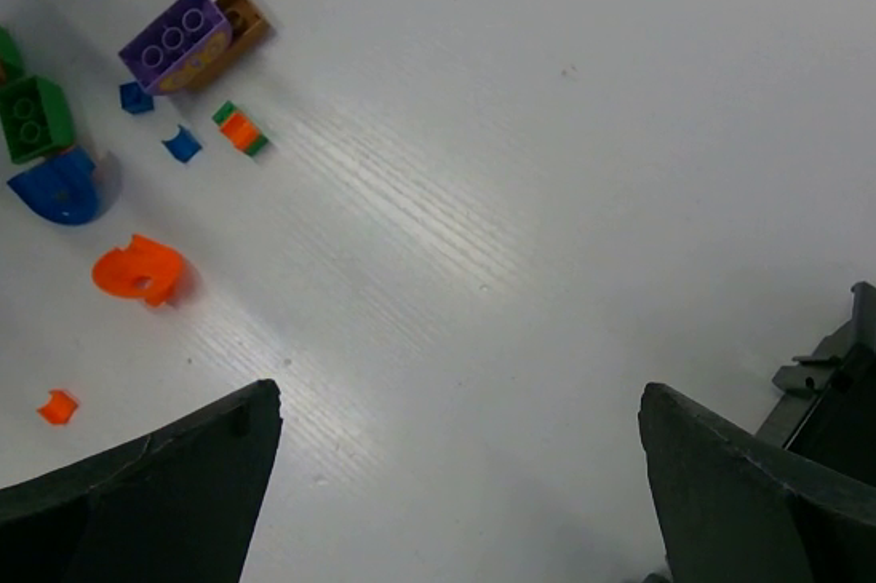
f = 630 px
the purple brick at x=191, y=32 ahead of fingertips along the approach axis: 272mm
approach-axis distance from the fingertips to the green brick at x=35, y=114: 258mm
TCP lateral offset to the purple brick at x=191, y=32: left: 163mm
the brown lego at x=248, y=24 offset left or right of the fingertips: left: 137mm
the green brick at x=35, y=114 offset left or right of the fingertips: left: 270mm
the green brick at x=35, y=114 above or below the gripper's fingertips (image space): above
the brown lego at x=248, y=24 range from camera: 379mm
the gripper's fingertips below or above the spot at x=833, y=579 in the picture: above
